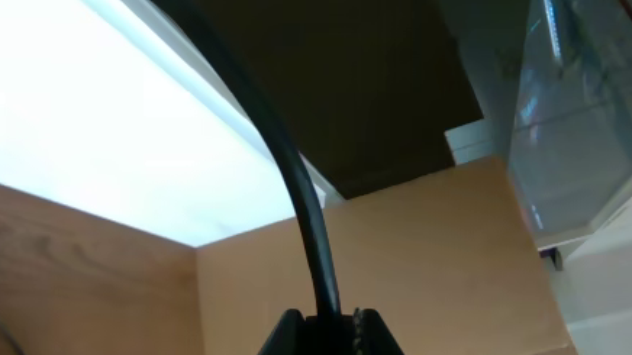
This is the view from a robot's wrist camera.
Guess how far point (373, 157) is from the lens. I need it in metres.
1.03 m
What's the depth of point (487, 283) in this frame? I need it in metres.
0.93 m
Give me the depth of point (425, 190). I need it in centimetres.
103 cm
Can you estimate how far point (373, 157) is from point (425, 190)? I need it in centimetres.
14 cm
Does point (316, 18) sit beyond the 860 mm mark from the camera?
no
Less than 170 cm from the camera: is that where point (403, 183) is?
yes
